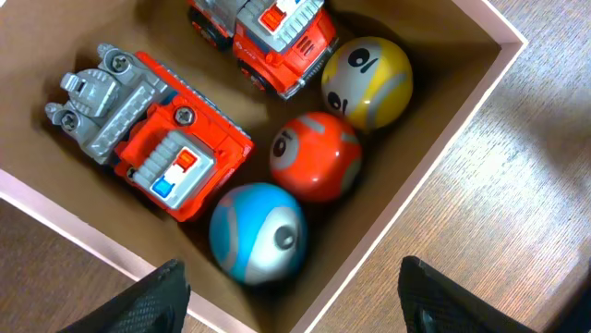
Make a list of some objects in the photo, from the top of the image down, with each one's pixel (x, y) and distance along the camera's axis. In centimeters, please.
- red toy fire truck: [279, 45], 15.8 cm
- cardboard box: [459, 51], 16.5 cm
- yellow ball: [367, 81], 17.8 cm
- red toy fire truck: [131, 114], 15.2 cm
- red ball: [316, 156], 17.9 cm
- blue ball: [258, 231], 17.2 cm

